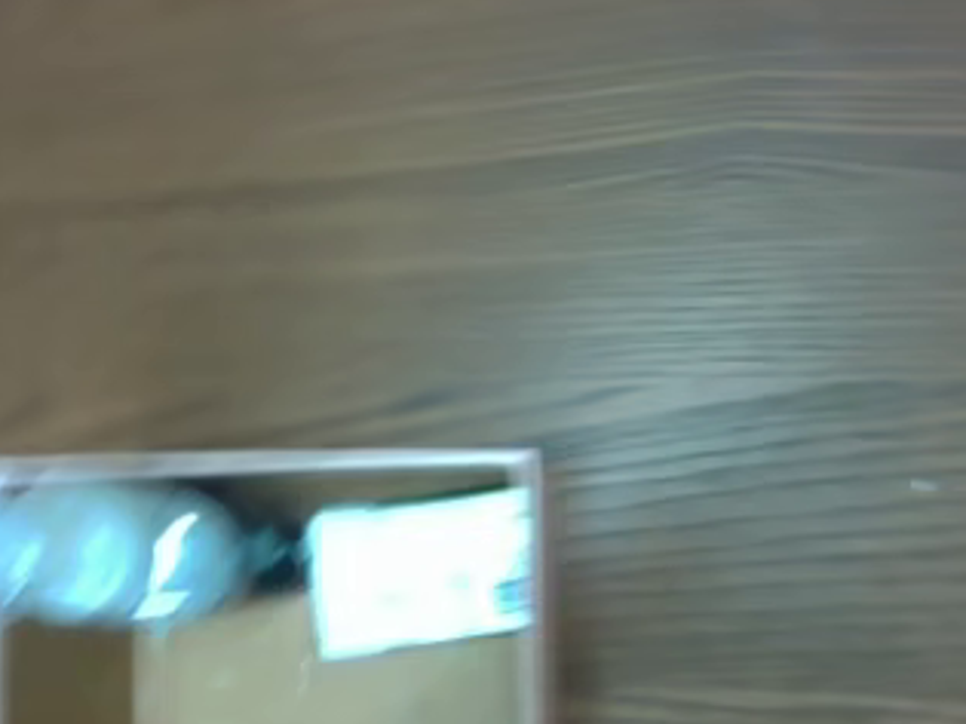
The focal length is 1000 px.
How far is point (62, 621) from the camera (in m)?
0.38
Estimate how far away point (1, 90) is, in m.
0.45
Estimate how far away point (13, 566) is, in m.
0.26
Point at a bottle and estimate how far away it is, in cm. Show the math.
Pixel: (72, 553)
Edge pixels: (44, 621), (65, 485)
Span in pixels = sqrt((65 - 44)^2 + (621 - 485)^2) = 138 px
Real span ≈ 4.3 cm
Distance = focal length * real span / span in pixels = 1000 * 4.3 / 138 = 31.2 cm
